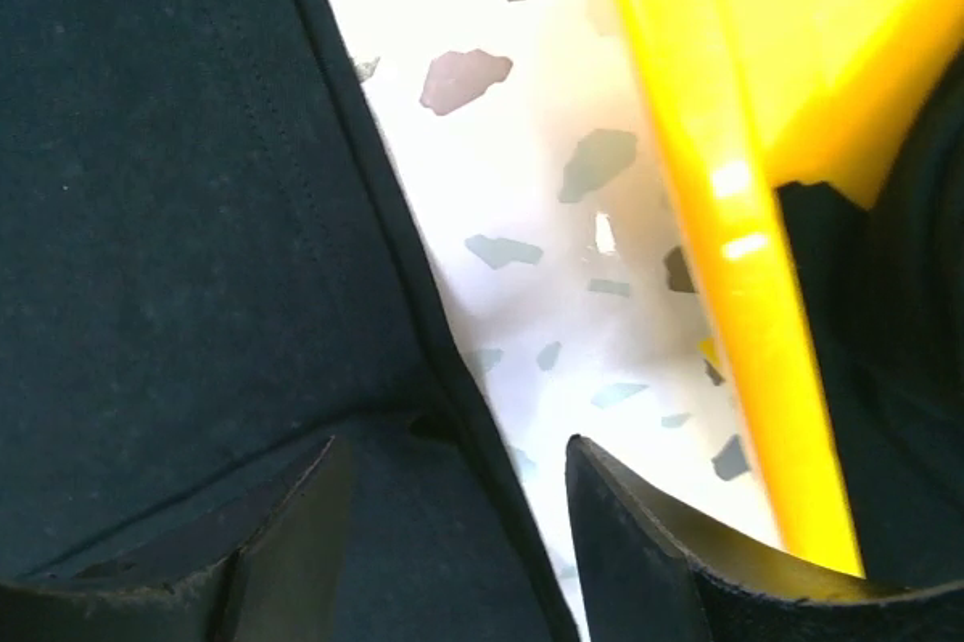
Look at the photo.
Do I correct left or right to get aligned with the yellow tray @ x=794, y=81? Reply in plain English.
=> With respect to the fingers, the yellow tray @ x=794, y=81 is located on the right.
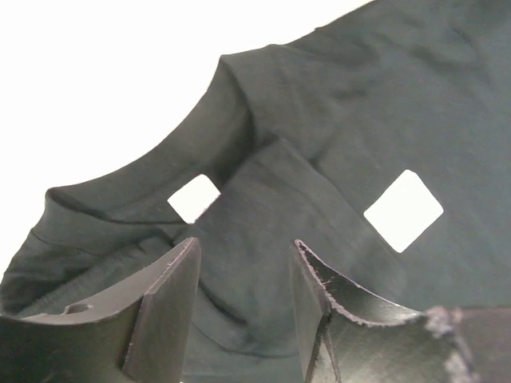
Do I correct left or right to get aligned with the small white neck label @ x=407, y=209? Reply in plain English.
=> With respect to the fingers, the small white neck label @ x=407, y=209 is located on the right.
